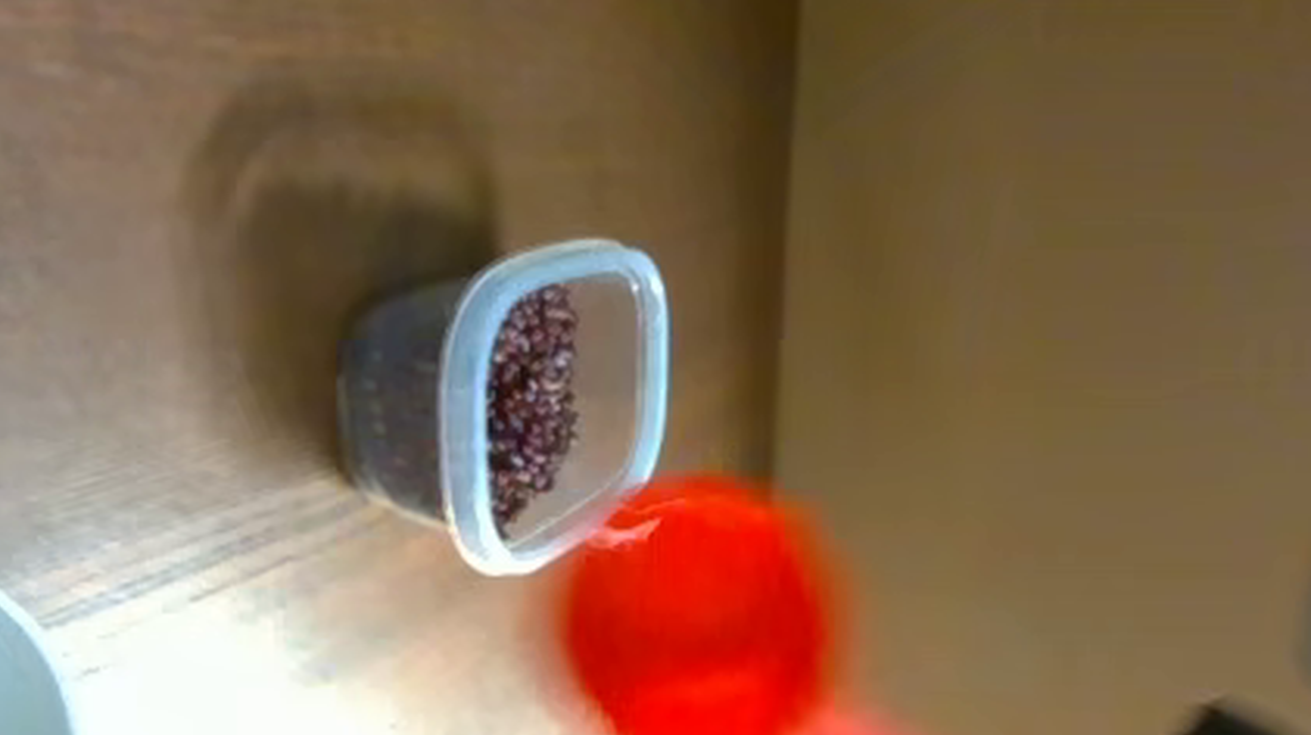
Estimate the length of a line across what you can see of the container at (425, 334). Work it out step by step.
Physical span ≈ 11.2 cm
Edge pixels: (502, 260), (502, 574)
Apparent span = 574 - 260 = 314 px
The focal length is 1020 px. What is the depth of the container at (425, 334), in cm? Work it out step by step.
Distance from the camera = focal length × physical span / apparent span = 1020 × 11.2 / 314 = 36.4 cm
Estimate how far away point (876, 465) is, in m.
0.869
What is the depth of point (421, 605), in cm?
45.6
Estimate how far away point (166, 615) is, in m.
0.328
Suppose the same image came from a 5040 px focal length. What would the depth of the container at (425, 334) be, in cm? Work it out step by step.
Distance from the camera = focal length × physical span / apparent span = 5040 × 11.2 / 314 = 179.8 cm
